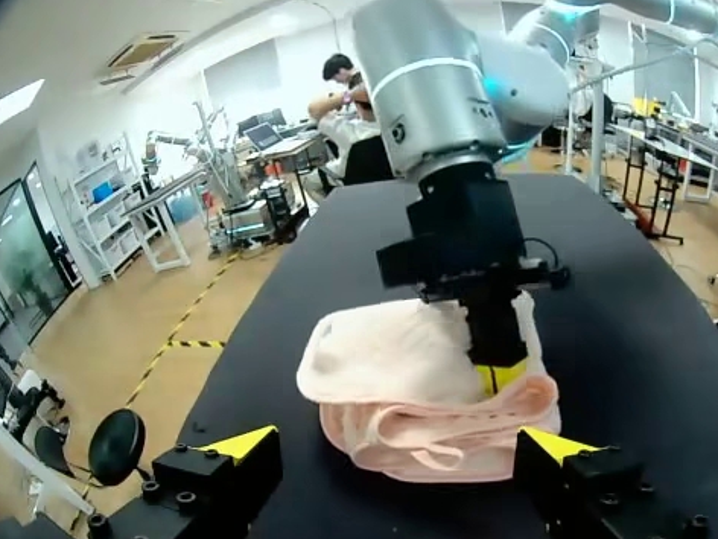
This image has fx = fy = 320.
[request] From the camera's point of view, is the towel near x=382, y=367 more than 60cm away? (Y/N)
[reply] N
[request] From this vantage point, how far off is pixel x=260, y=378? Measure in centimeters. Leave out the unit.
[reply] 34.9
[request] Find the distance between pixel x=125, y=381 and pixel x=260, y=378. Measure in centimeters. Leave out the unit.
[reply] 186.5
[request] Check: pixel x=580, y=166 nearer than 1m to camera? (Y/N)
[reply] N
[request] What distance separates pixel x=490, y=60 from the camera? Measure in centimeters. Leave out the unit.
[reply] 23.8
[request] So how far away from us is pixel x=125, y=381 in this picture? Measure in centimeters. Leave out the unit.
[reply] 152.7
